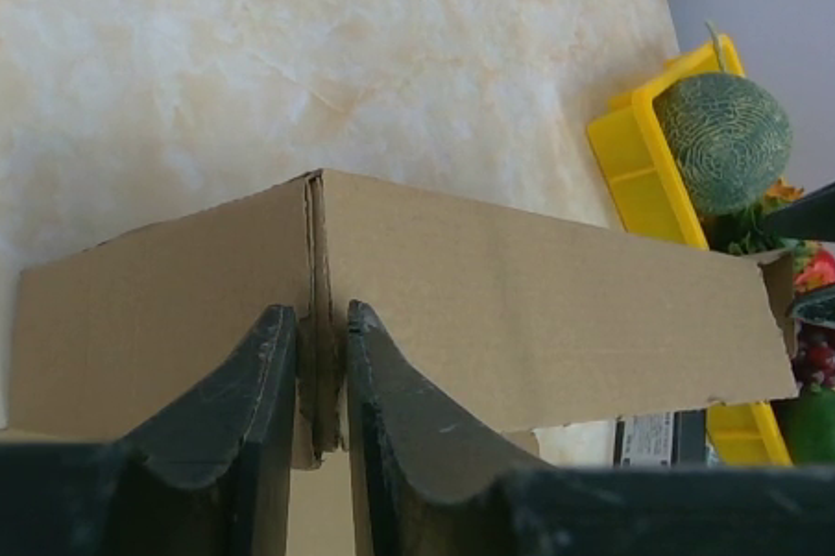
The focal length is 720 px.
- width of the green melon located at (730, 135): 8.8 cm
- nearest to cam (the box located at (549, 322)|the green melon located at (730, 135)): the box
